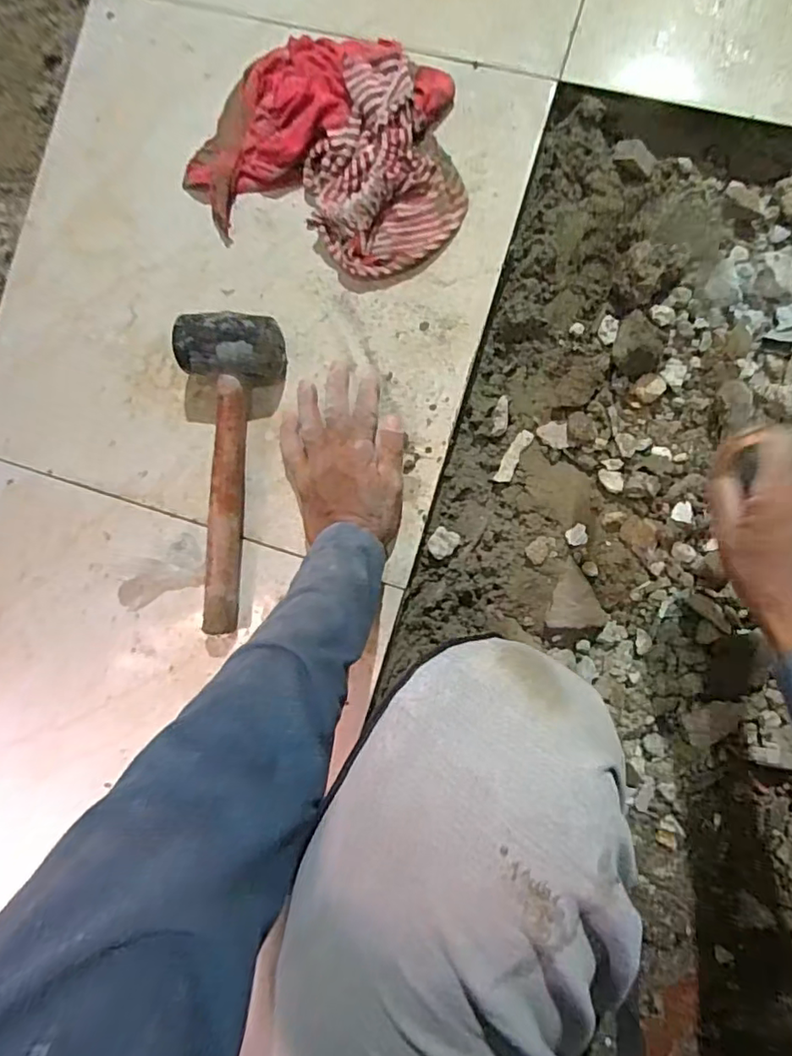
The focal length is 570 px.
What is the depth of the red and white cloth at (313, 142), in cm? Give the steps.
Edges: (182, 185), (465, 185)
True span ~ 26.2 cm
Span in pixels = 465 - 182 = 283 px
Distance = focal length * true span / span in pixels = 570 * 26.2 / 283 = 52.8 cm
